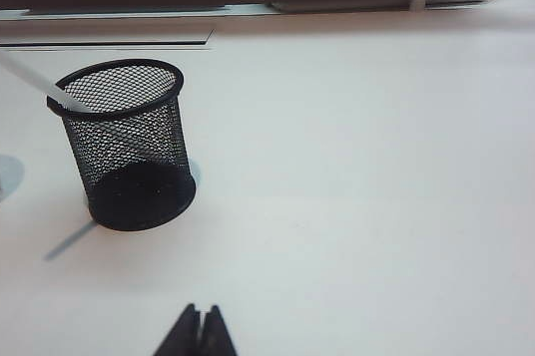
If I wanted my jaws lined up with the white straw, how far would I slide sideways?
A: 4.4 inches to the left B: 4.4 inches to the right
Answer:
A
fingertips to the white straw, forward component along the tool axis only?
A: 12.1 inches B: 3.4 inches C: 5.1 inches D: 7.9 inches
Answer:
D
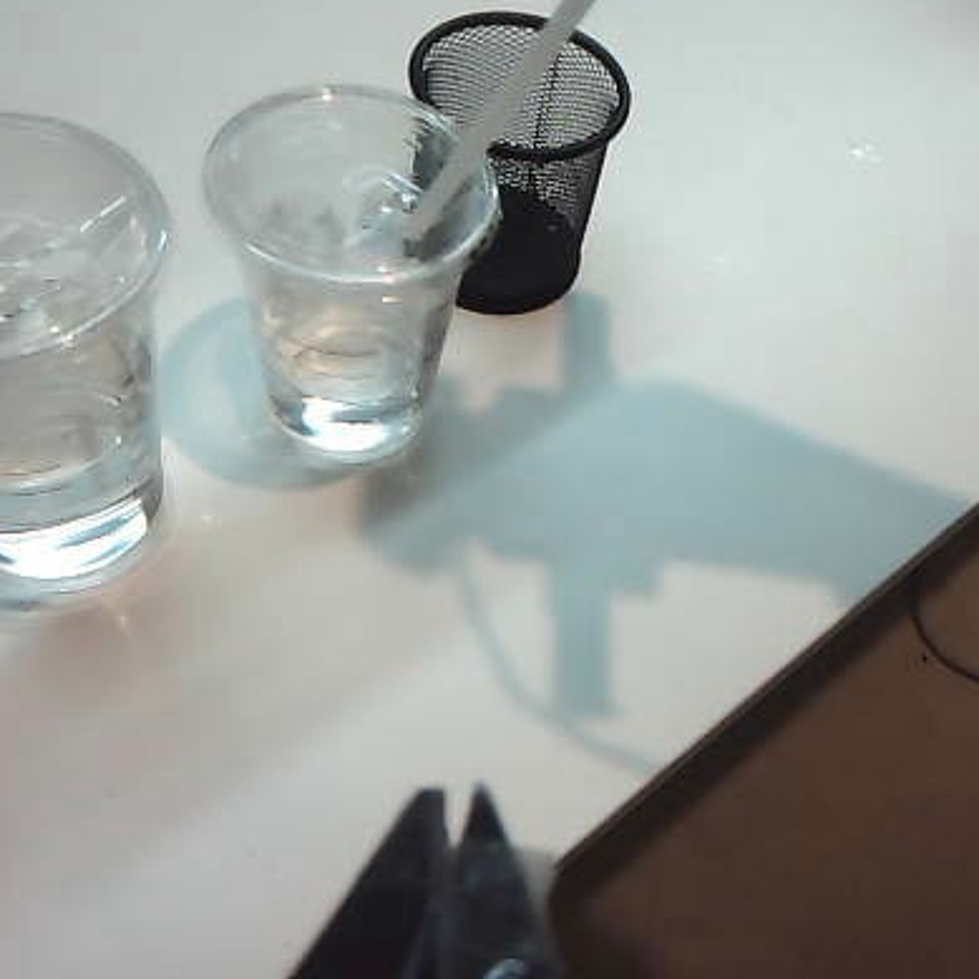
If I wanted my jaws lined up with the shortest cup at (318,174), how far would I slide sideways?
A: 3.0 inches to the left B: 3.0 inches to the right
Answer:
A
fingertips to the shortest cup at (318,174), forward component along the tool axis only?
A: 11.7 inches B: 22.6 inches
Answer:
A
